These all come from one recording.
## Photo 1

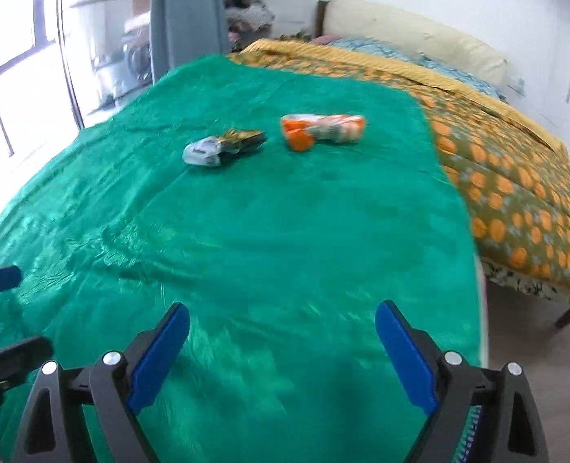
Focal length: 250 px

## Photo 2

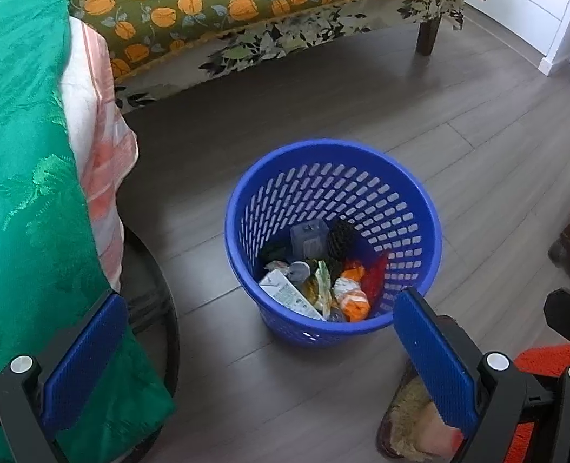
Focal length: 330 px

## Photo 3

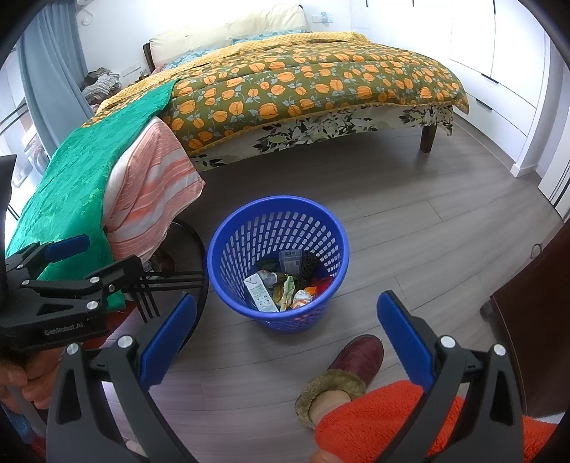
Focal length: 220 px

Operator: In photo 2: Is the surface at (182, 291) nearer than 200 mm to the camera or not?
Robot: No.
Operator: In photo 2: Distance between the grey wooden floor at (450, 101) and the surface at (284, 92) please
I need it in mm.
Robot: 526 mm.
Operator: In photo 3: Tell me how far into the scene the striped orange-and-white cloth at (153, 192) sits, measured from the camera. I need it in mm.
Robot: 338 mm.
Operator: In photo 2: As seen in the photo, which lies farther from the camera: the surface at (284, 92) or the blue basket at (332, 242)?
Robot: The surface at (284, 92).
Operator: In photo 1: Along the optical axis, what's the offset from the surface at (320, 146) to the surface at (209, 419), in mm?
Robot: -201 mm.
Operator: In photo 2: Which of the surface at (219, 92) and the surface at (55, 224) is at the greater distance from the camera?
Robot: The surface at (219, 92).
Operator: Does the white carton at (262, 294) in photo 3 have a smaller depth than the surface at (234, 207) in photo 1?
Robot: No.
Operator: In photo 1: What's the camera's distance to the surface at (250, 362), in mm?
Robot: 125 mm.
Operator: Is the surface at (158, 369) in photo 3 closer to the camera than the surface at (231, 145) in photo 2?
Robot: Yes.
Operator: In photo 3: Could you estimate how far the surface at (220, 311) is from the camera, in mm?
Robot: 588 mm.
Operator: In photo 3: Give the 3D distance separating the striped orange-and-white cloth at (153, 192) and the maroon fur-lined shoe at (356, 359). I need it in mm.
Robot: 526 mm.
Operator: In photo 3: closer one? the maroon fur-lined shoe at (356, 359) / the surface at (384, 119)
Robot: The maroon fur-lined shoe at (356, 359).
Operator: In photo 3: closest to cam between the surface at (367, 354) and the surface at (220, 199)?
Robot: The surface at (367, 354).
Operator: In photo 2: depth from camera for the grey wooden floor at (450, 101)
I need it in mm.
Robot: 889 mm.
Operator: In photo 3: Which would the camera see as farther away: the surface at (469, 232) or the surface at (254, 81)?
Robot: The surface at (469, 232).
